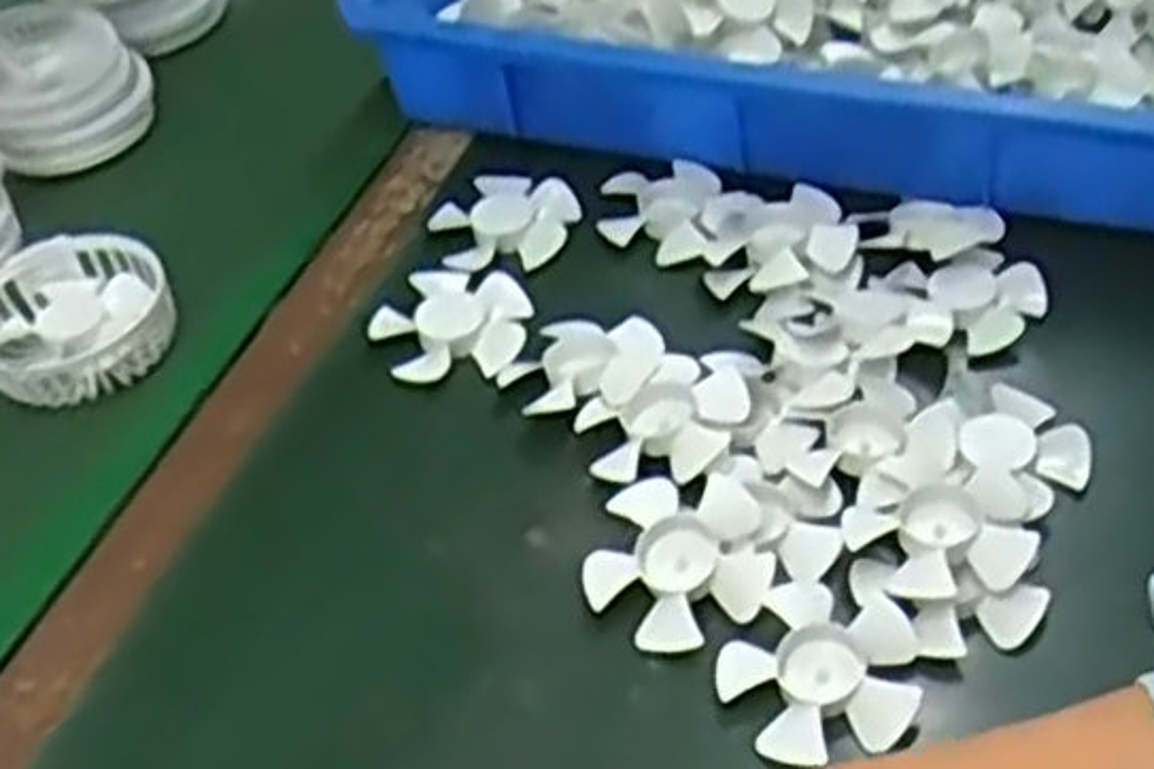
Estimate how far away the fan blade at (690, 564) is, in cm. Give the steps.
Endpoints: (582, 565), (775, 565)
Actual size ≈ 7.4 cm
Apparent size = 775 − 582 = 193 px
Focal length ≈ 1410 px
Distance from the camera = focal length × actual size / apparent size = 1410 × 7.4 / 193 = 54.1 cm
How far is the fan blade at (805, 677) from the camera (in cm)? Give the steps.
Endpoints: (715, 688), (921, 690)
Actual size ≈ 7.4 cm
Apparent size = √((921 − 715)² + (690 − 688)²) = 206 px
Distance from the camera = focal length × actual size / apparent size = 1410 × 7.4 / 206 = 50.7 cm
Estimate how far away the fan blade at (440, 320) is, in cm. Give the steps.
Endpoints: (366, 330), (527, 330)
Actual size ≈ 7.4 cm
Apparent size = 527 − 366 = 161 px
Distance from the camera = focal length × actual size / apparent size = 1410 × 7.4 / 161 = 64.8 cm
